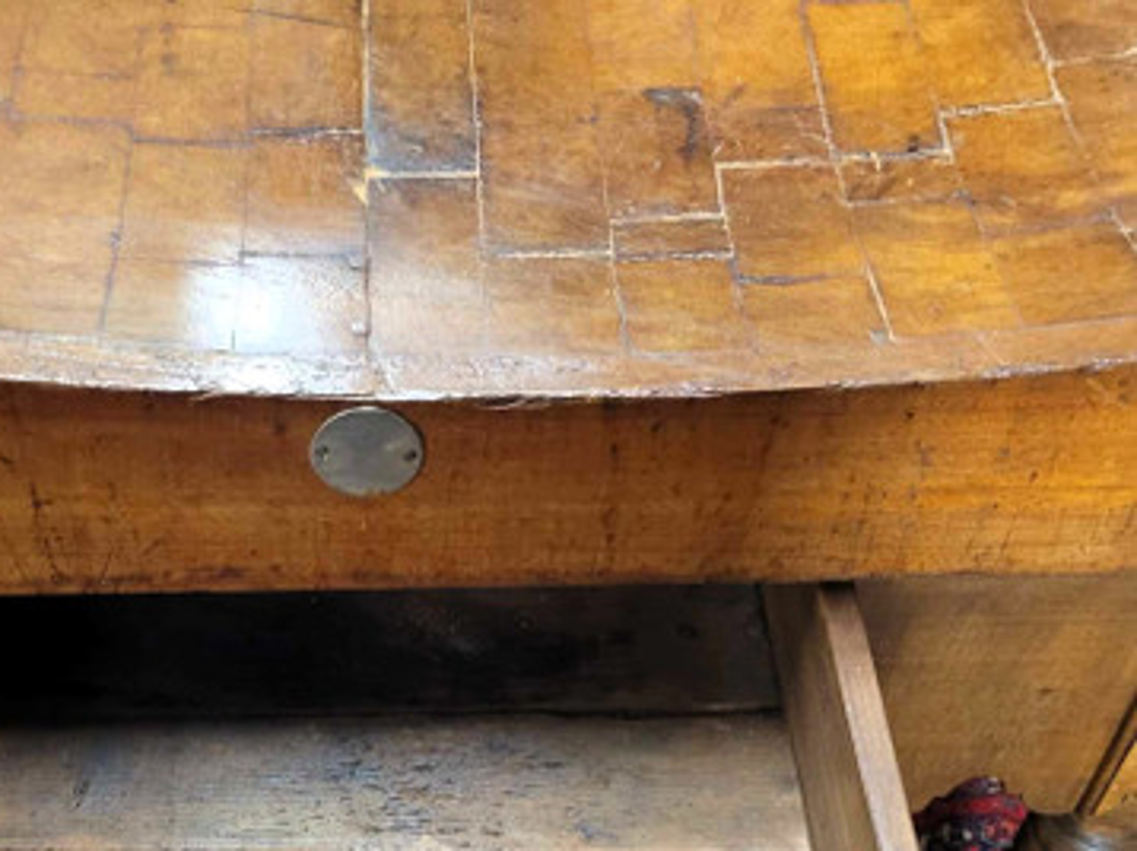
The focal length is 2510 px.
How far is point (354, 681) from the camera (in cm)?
117.9
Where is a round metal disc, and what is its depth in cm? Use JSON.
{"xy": [366, 452], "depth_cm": 96.4}
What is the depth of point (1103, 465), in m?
0.99
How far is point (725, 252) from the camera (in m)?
1.01
